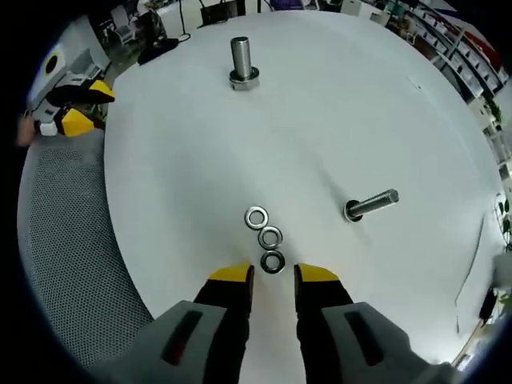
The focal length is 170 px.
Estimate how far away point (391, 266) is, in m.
0.122
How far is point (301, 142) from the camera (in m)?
0.157
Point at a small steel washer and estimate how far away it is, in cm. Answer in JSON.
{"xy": [253, 210], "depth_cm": 13.8}
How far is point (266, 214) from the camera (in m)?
0.137
